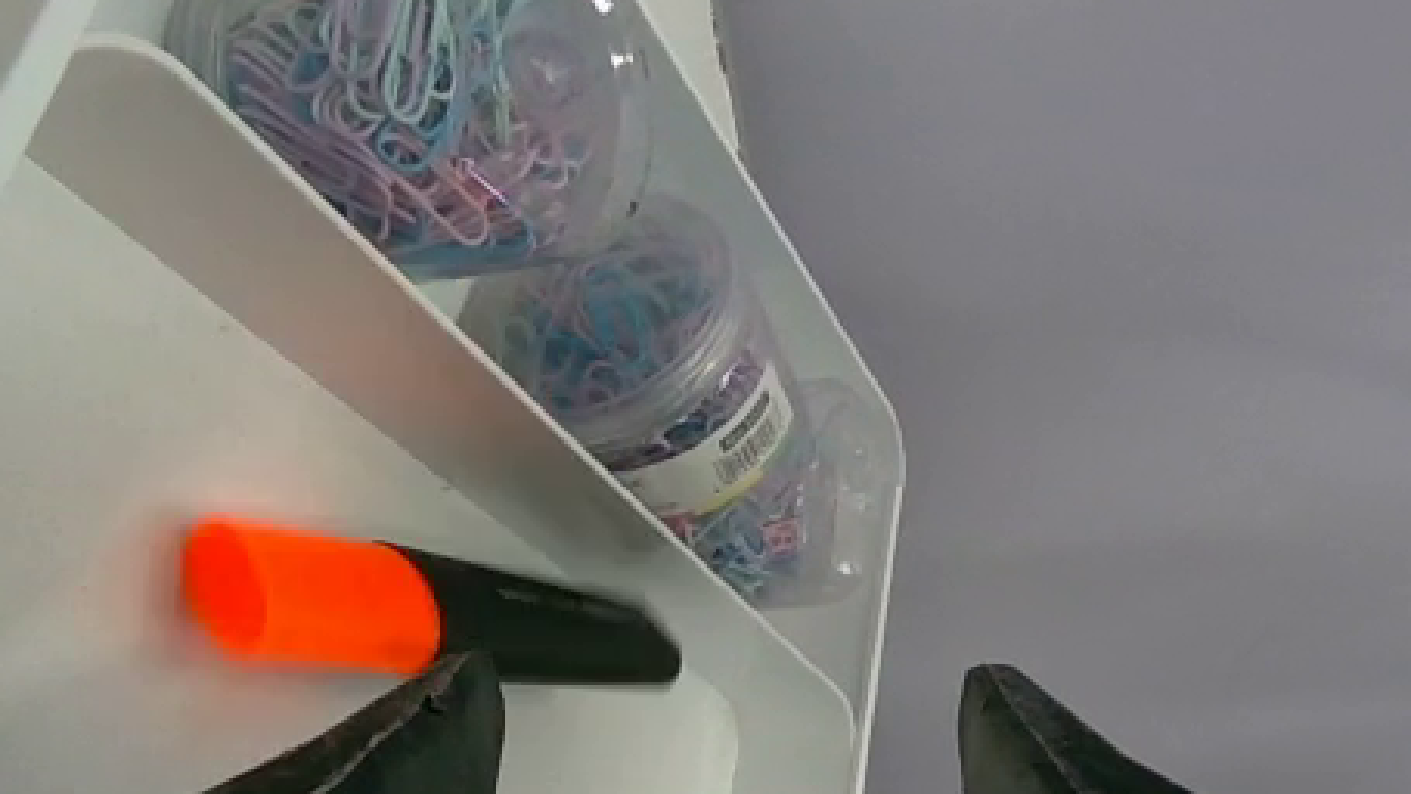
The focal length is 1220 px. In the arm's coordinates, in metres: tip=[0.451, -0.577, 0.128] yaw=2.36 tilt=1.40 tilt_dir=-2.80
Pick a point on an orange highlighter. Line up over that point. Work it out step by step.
Orange highlighter: pixel (280, 597)
Spot straight below the gripper: (187, 704)
Offset right in the picture ≈ -0.004 m
Offset up in the picture ≈ 0.014 m
Picture right, in the arm's axes = (cos(yaw), sin(yaw)) = (cos(2.36), sin(2.36)) = (-0.710, 0.704)
Picture up, in the arm's axes = (-sin(yaw), cos(yaw)) = (-0.704, -0.710)
Move = offset right × picture right + offset up × picture up = -0.004 × (-0.710, 0.704) + 0.014 × (-0.704, -0.710) = (-0.007, -0.013) m
Target = tip + move = (0.451, -0.577) + (-0.007, -0.013) = (0.444, -0.590) m
Length of the move = √((-0.007)² + (-0.013)²) = 0.015 m
Lined up to begin with (within 0.02 m)? 0.015 < 0.02, so yes
